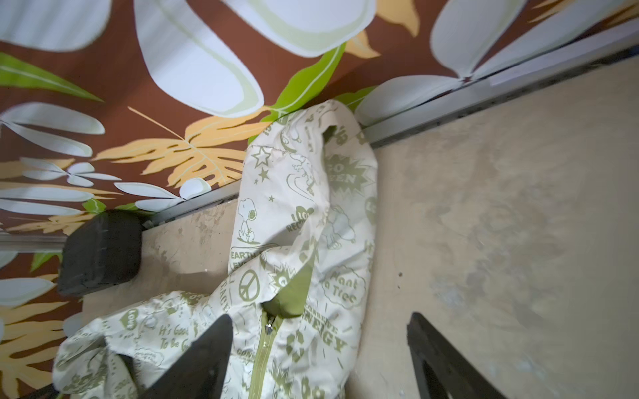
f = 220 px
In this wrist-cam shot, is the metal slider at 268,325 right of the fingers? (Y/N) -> N.
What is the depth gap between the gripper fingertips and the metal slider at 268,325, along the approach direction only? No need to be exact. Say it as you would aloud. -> Eleven centimetres.
